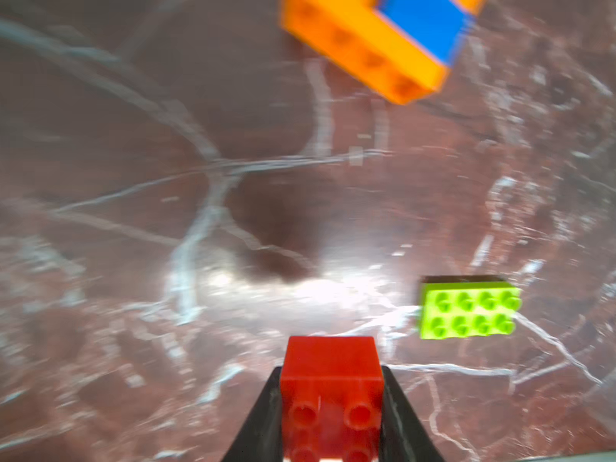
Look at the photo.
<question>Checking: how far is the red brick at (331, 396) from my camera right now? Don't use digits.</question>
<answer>Eight centimetres</answer>
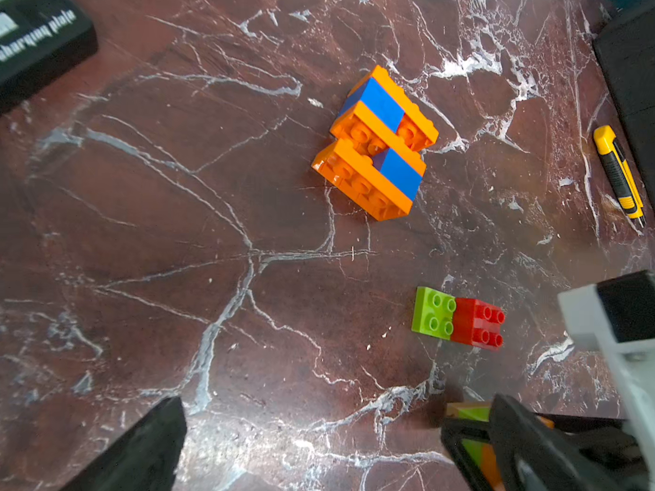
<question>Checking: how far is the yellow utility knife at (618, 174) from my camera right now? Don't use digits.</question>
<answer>Forty-one centimetres</answer>
